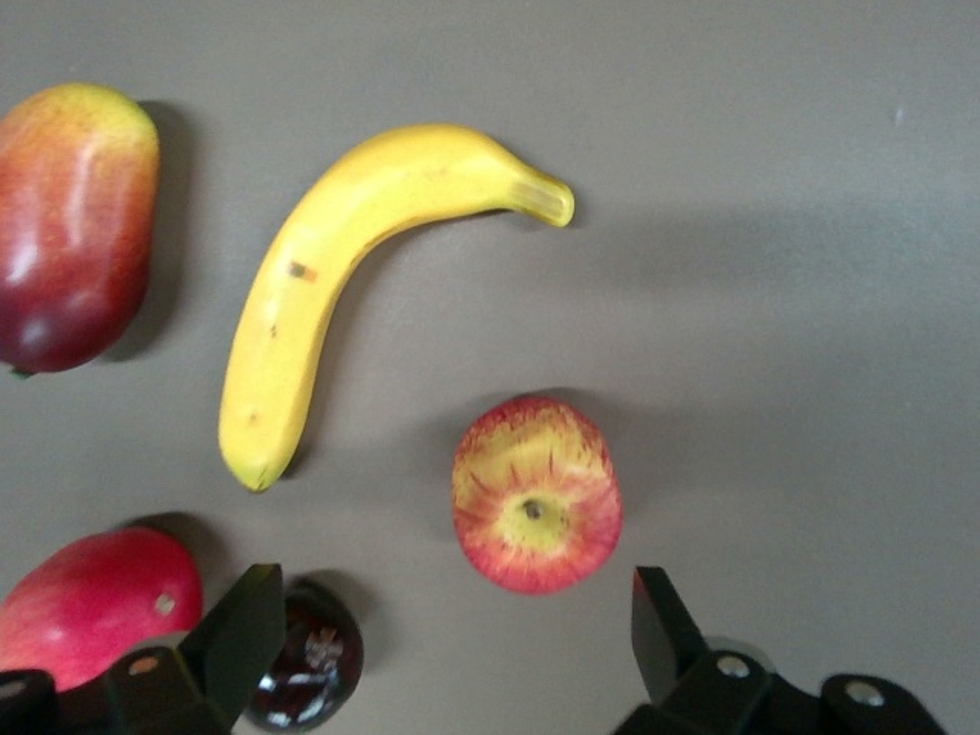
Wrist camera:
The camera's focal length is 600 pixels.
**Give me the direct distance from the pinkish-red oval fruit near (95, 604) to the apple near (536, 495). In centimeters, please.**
About 18.6 centimeters apart.

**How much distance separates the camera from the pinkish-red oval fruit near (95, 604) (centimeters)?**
Maybe 23.9 centimeters.

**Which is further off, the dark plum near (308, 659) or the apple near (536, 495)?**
My answer is the dark plum.

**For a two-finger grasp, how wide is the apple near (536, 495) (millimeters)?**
Somewhere near 62 millimeters.

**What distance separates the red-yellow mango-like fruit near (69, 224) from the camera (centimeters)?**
22.2 centimeters, roughly.

